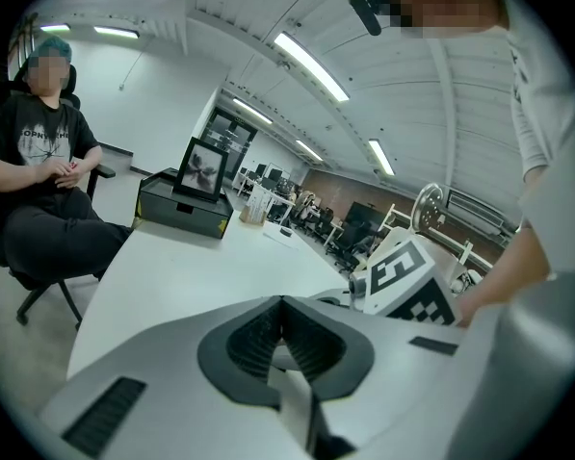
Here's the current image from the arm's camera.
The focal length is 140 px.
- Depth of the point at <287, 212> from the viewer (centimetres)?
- approx. 331.1 cm
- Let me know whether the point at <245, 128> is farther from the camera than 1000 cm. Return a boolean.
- false
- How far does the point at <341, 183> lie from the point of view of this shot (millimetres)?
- approx. 4880 mm
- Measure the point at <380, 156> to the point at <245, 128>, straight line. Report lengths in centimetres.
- approx. 440.9 cm
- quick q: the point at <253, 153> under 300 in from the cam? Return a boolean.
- true
